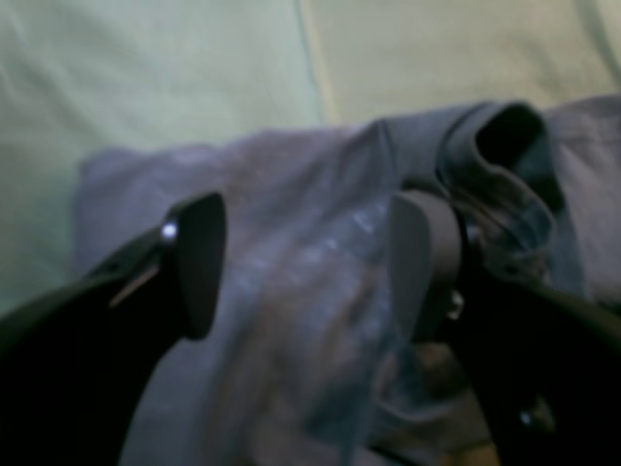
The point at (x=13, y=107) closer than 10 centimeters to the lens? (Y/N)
N.
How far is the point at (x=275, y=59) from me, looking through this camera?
21.3 centimeters.
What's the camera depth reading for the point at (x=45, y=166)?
18.6 centimeters.
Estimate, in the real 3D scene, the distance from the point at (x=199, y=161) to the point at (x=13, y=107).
10.7 centimeters.
